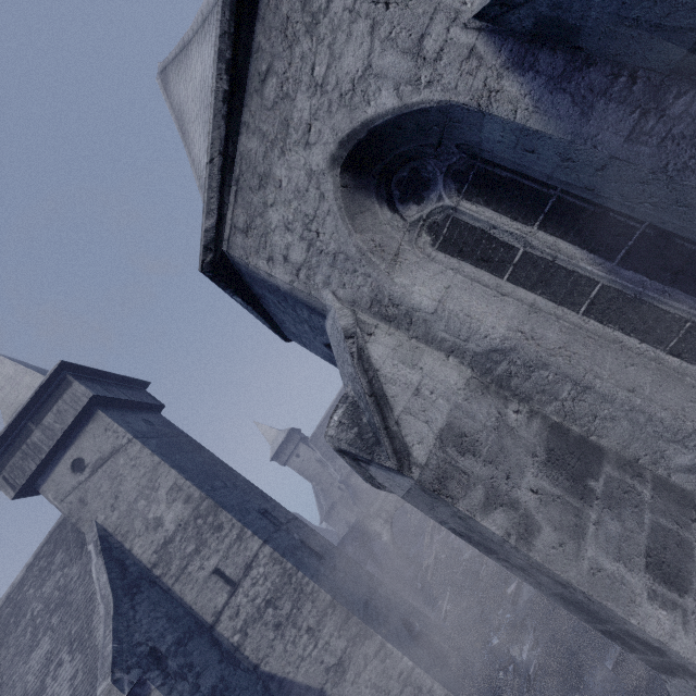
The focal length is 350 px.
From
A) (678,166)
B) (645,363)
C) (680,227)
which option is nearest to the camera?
(678,166)

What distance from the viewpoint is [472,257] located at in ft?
10.3

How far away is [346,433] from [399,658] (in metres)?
9.52

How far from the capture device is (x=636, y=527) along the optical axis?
98.0 inches

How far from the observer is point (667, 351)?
268 centimetres

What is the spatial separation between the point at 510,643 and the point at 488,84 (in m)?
11.1

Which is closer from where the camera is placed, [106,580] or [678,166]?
[678,166]

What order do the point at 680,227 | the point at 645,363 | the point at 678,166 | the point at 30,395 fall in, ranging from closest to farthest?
the point at 678,166
the point at 680,227
the point at 645,363
the point at 30,395

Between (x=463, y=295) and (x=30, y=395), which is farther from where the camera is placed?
(x=30, y=395)

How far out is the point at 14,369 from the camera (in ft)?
43.5

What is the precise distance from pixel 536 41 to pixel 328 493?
40245 mm

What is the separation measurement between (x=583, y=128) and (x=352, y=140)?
158 centimetres

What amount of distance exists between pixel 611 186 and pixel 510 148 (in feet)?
2.38

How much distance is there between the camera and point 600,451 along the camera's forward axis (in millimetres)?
2789

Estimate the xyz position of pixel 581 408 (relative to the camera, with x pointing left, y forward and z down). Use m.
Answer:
(-1.86, 2.77, 0.48)

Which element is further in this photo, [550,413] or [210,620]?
[210,620]

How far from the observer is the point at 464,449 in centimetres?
268

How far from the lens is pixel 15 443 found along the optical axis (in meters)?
11.2

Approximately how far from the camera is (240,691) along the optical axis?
27.3 ft

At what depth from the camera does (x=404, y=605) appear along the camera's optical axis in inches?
455

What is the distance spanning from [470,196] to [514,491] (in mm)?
2400

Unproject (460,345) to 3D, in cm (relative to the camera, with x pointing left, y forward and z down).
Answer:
(-97, 300, -2)

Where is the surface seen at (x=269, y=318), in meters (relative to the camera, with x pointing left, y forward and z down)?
(1.22, 5.39, -0.46)
